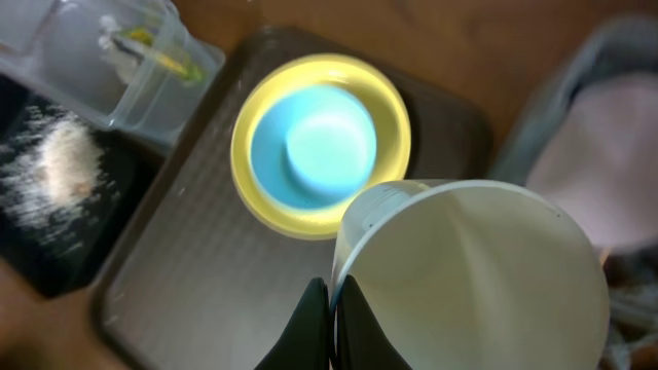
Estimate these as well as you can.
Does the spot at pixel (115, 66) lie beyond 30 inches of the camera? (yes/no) no
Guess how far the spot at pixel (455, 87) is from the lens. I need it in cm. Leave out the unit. 33
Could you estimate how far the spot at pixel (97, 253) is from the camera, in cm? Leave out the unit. 36
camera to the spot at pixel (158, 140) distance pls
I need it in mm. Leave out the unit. 374
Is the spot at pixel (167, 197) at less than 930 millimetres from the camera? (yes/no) yes
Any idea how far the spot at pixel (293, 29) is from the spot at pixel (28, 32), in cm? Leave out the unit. 38
